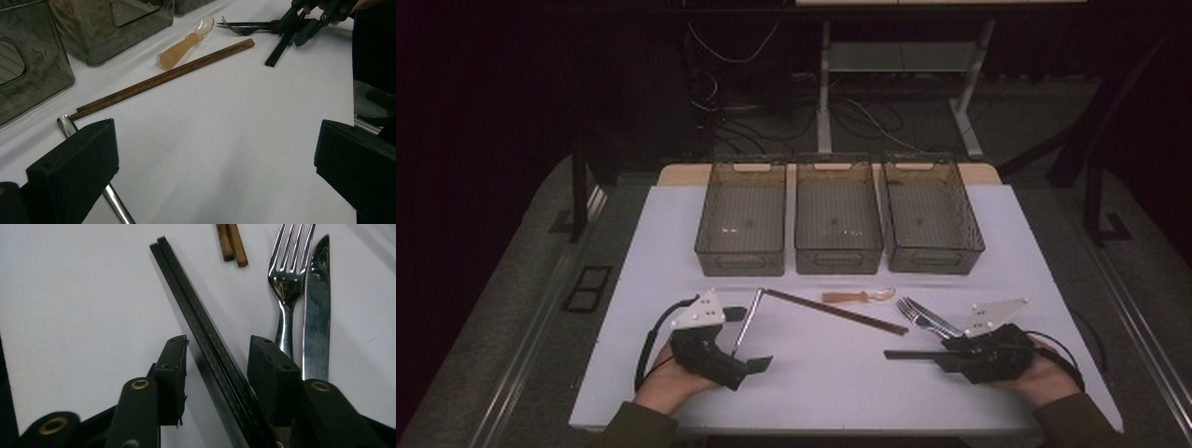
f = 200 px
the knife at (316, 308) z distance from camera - 11.6 centimetres.
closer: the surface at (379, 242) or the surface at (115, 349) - The surface at (115, 349).
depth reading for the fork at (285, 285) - 12.4 centimetres.
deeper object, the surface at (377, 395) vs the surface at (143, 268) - The surface at (143, 268).
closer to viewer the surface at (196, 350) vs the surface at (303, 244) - The surface at (196, 350).
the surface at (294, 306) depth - 12.0 centimetres.
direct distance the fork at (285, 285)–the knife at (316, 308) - 2.3 centimetres.
